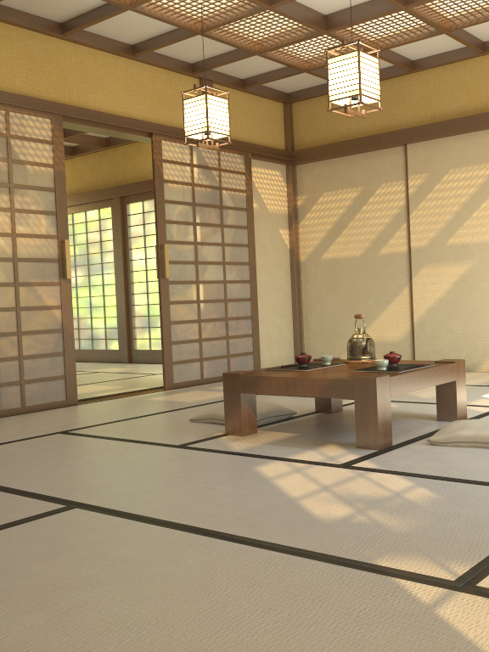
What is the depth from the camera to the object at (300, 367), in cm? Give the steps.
Opposite edges: (265, 370), (344, 363)
Physical size parallel to the image plane ≈ 46.6 cm
Apparent size = √((344 - 265)² + (370 - 363)²) = 79 px
Focal length ≈ 750 px
Depth = focal length × physical size / apparent size = 750 × 46.6 / 79 = 442.4 cm
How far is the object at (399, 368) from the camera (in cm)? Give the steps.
Opposite edges: (354, 370), (434, 365)
Physical size parallel to the image plane ≈ 43.8 cm
Apparent size = √((434 - 354)² + (370 - 365)²) = 80 px
Depth = focal length × physical size / apparent size = 750 × 43.8 / 80 = 410.6 cm
